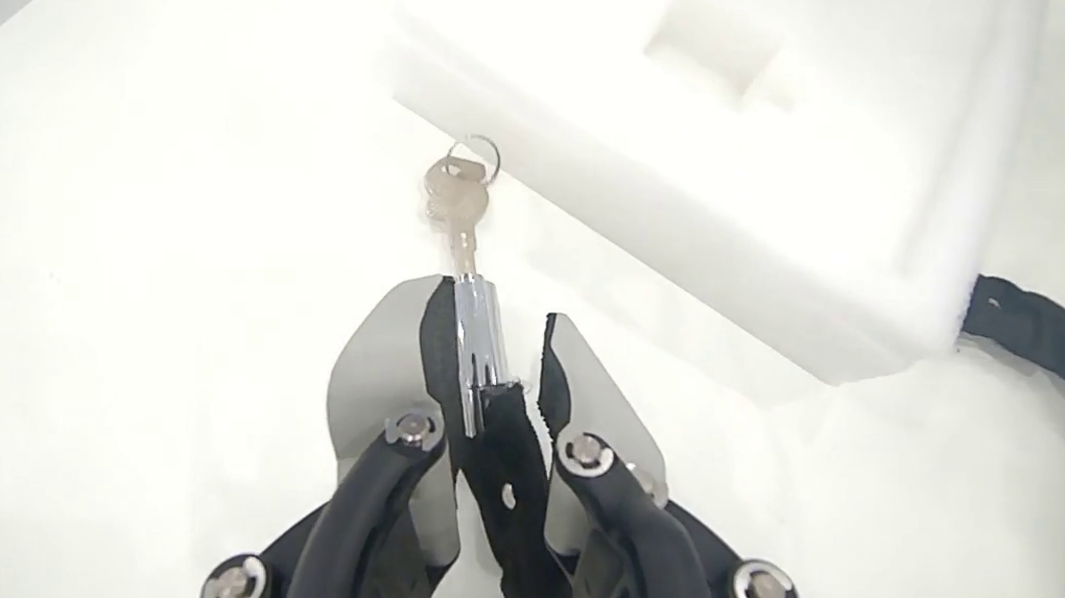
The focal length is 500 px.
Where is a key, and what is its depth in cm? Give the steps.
Location: (458, 196)
Opposite edges: (432, 219), (484, 213)
Size in pixels = sqrt((484 - 432)**2 + (219 - 213)**2) = 52 px
True size ~ 1.8 cm
Depth = focal length * true size / size in pixels = 500 * 1.8 / 52 = 17.3 cm
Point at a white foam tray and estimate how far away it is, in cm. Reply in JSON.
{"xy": [746, 17], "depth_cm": 17.8}
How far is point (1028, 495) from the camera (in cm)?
17.9
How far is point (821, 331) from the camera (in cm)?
15.7
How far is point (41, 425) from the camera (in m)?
0.146
